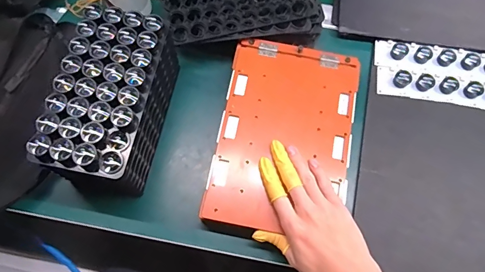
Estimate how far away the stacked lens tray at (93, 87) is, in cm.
44.8
